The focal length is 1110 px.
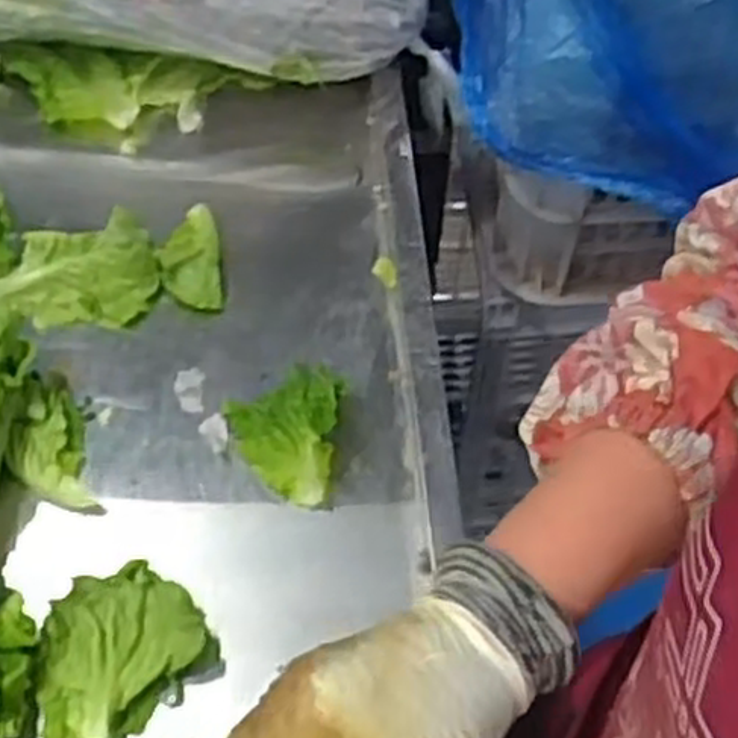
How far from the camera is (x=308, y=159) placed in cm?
78.0

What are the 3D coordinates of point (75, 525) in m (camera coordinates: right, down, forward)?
(-0.158, 0.084, 0.597)

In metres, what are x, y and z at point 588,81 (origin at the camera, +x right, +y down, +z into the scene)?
(0.130, -0.170, 0.663)

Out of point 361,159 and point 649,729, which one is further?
point 361,159

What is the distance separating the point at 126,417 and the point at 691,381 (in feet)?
1.087

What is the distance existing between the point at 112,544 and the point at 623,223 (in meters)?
0.436

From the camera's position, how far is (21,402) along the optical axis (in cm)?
60.8

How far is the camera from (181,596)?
0.548 m

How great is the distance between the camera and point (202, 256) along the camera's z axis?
0.651 meters

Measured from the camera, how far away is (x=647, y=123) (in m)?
0.695

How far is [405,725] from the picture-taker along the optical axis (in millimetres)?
341

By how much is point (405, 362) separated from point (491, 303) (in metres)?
0.293

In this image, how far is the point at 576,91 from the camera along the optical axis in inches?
26.35

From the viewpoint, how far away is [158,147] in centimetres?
73.9

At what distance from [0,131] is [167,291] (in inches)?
8.93

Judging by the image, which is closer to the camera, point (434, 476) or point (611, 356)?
point (611, 356)

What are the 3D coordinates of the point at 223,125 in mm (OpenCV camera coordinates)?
(-95, -160, 742)

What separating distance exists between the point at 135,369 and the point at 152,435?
0.044 m

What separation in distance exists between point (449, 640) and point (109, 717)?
0.749ft

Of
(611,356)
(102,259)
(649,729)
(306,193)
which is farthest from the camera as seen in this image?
(306,193)

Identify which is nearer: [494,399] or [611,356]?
[611,356]

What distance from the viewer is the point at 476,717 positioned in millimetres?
347

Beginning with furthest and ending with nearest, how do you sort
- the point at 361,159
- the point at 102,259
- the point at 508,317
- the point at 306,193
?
the point at 508,317, the point at 306,193, the point at 361,159, the point at 102,259
